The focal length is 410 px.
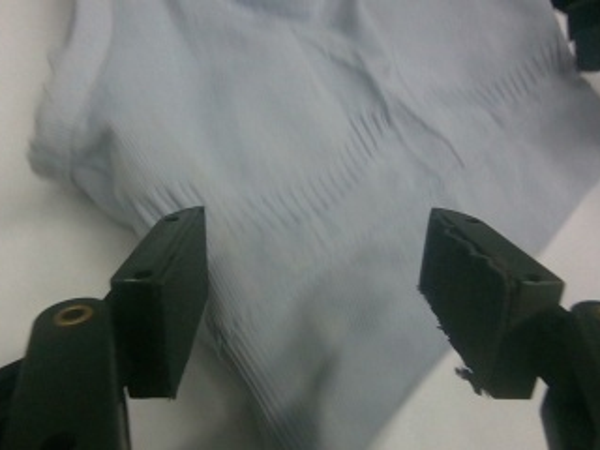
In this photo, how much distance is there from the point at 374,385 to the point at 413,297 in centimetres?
4.6

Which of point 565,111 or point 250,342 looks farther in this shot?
point 565,111

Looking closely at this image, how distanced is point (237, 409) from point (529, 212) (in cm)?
19.0

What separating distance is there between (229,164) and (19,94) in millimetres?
108

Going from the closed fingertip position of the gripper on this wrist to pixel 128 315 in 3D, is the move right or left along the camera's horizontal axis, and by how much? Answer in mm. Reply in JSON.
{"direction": "left", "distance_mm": 35}

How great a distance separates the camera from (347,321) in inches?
6.87

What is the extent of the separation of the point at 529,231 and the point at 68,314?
22.6 centimetres

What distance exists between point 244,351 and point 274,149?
107mm

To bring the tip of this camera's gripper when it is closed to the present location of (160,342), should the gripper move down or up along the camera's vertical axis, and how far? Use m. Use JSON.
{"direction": "down", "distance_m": 0.019}

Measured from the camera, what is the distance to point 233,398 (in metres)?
0.140

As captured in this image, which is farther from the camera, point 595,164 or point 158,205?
point 595,164

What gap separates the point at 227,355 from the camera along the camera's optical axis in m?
0.140

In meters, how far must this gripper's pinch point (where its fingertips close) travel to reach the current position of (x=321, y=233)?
0.082

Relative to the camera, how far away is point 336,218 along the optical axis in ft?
0.659

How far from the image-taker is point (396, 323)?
17.8 centimetres

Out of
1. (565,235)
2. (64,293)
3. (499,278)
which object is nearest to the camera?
(499,278)

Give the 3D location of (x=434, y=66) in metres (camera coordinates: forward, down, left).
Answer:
(0.266, -0.102, -0.086)

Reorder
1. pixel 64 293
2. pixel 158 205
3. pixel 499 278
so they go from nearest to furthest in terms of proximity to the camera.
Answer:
pixel 499 278
pixel 64 293
pixel 158 205

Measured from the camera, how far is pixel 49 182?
168 millimetres

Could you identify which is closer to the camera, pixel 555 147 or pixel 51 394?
pixel 51 394

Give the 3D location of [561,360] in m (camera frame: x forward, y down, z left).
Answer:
(0.067, 0.022, -0.042)

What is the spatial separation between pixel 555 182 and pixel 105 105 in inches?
9.97

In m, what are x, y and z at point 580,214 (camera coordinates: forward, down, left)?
(0.244, -0.006, -0.163)

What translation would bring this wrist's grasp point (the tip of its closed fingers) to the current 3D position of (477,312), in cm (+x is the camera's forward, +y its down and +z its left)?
(-2.9, 1.5, -3.1)

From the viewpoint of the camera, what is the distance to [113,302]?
71mm

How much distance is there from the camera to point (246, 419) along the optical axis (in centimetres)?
13.8

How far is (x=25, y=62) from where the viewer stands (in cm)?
20.4
